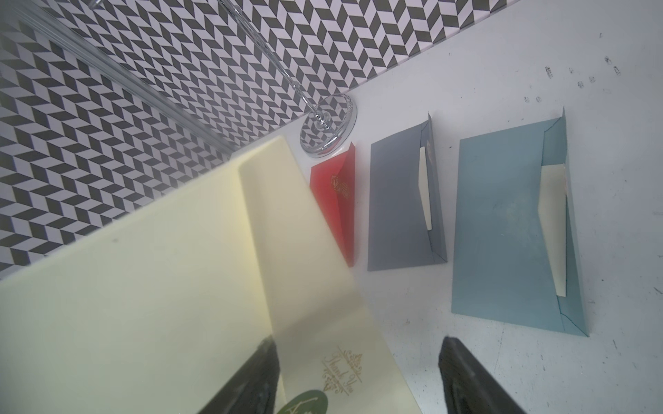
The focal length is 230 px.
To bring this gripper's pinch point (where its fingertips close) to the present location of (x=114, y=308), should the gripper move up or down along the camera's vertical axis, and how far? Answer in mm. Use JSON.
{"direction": "up", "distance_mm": 26}

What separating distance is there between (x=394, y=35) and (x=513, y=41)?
204 mm

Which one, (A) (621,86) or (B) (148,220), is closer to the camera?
(B) (148,220)

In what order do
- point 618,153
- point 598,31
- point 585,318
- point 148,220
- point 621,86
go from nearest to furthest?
point 148,220 → point 585,318 → point 618,153 → point 621,86 → point 598,31

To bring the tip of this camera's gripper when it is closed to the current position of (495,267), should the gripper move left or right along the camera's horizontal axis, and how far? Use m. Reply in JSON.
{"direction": "right", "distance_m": 0.155}

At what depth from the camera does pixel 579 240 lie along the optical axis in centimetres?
21.8

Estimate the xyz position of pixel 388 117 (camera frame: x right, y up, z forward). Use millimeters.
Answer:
(76, 172, 430)

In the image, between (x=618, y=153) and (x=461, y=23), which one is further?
(x=461, y=23)

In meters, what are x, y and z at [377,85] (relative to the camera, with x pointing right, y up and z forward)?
(0.061, 0.257, 0.486)

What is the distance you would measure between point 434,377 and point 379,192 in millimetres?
237

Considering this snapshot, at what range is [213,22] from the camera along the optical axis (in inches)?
18.07

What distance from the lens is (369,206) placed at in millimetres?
373

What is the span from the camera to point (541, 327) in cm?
20.9

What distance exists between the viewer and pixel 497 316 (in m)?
0.230

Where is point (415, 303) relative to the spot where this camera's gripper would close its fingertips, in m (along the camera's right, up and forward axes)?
(0.080, -0.047, 0.183)

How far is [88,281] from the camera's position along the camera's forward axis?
0.064m

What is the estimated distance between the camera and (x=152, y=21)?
1.539 feet

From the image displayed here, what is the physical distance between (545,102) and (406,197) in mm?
197

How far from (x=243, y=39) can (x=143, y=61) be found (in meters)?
0.278

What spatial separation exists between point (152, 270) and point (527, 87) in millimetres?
415

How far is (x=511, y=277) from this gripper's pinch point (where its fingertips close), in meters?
0.216

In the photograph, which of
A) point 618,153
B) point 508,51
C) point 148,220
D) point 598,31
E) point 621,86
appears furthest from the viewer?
point 508,51

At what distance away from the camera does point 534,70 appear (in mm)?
308

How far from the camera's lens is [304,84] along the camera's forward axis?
21.64 inches

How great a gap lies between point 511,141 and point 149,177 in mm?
806

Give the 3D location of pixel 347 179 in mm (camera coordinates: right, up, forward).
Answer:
(0, 61, 407)
